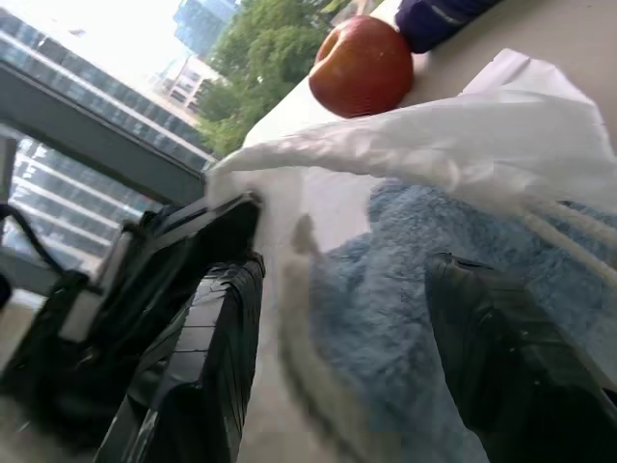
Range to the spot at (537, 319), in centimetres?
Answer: 6.5 cm.
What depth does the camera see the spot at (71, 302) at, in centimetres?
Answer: 12.2 cm.
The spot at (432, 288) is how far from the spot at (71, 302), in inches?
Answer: 4.3 in.
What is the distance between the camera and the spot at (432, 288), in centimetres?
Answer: 9.4 cm.
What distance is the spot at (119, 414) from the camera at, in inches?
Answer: 2.3 in.
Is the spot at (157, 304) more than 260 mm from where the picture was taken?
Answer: No.
